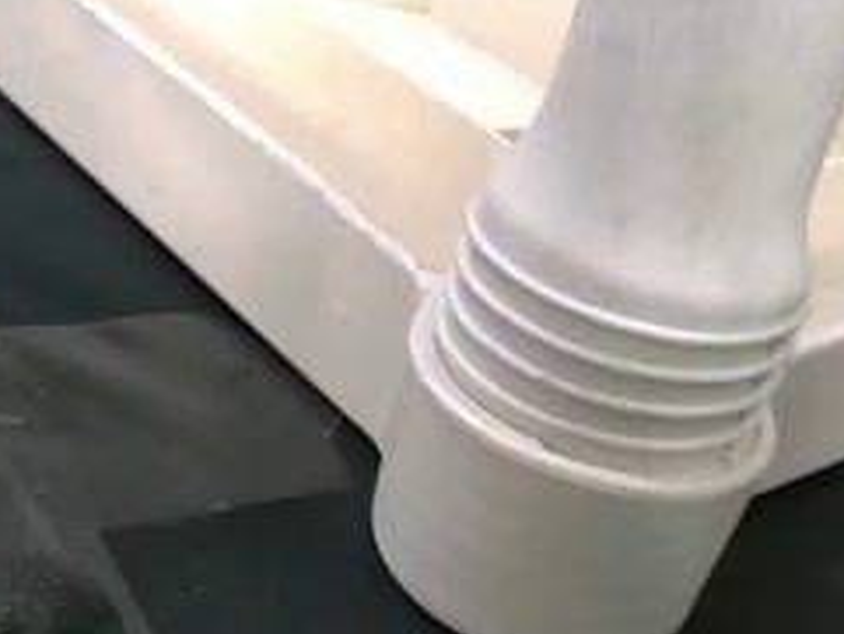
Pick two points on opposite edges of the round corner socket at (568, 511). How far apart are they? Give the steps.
Real size ≈ 5.2 cm
Edge pixels: (385, 453), (719, 559)
Size in pixels = sqrt((719 - 385)^2 + (559 - 453)^2) = 350 px
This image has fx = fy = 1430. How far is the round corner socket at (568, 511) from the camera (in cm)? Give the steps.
Distance from the camera = focal length * real size / size in pixels = 1430 * 5.2 / 350 = 21.2 cm
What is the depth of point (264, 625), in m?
0.207
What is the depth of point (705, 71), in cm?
17.0
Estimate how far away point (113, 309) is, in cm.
26.8
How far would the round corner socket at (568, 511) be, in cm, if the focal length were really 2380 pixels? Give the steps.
Distance from the camera = focal length * real size / size in pixels = 2380 * 5.2 / 350 = 35.4 cm
